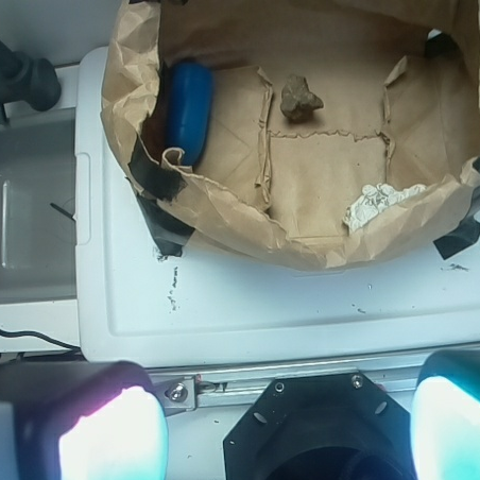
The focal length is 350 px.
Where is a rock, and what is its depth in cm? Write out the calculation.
Location: (300, 98)
Endpoints: (285, 84), (309, 117)
Size in the image = √((309 - 285)² + (117 - 84)²) = 41 px
Actual size ≈ 3.5 cm
Depth = focal length × actual size / size in the image = 350 × 3.5 / 41 = 29.9 cm
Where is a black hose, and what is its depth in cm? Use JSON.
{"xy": [11, 74], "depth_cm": 29.8}
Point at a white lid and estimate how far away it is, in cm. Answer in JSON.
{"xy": [313, 308], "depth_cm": 29.7}
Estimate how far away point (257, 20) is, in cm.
28.7
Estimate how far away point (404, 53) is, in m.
0.298
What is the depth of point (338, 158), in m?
0.301
